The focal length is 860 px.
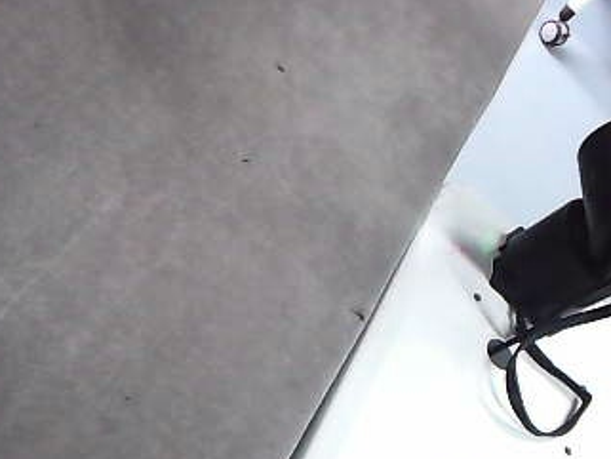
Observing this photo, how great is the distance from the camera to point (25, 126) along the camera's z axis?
0.405 meters

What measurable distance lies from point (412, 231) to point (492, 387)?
104mm

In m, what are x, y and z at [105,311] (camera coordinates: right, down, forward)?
(-0.090, 0.037, 0.385)

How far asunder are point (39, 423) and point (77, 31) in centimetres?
20.9

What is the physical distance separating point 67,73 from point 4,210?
0.089 metres

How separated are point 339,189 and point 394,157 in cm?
6.0

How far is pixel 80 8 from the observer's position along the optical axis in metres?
0.457

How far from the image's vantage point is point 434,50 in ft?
2.064

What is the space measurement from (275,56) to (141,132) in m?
0.121

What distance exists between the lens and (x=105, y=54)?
45.3cm

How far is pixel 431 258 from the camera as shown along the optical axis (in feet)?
1.724

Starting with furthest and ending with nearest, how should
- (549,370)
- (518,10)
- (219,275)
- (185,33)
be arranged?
(518,10) > (549,370) > (185,33) > (219,275)

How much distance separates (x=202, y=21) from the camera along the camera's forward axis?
50.7 centimetres

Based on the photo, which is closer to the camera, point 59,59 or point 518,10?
point 59,59

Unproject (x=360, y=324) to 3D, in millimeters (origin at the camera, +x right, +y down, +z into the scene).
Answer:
(30, 52, 469)

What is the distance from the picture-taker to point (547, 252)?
50.3 centimetres

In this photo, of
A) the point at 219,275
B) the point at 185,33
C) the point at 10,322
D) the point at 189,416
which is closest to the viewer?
the point at 10,322

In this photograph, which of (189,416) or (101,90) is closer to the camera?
(189,416)

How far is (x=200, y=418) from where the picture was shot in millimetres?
387

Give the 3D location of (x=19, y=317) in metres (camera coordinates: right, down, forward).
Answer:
(-0.121, 0.037, 0.360)

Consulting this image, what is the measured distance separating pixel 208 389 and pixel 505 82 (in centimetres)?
37.6

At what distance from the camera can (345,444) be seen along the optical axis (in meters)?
0.425

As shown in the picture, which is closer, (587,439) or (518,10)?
(587,439)
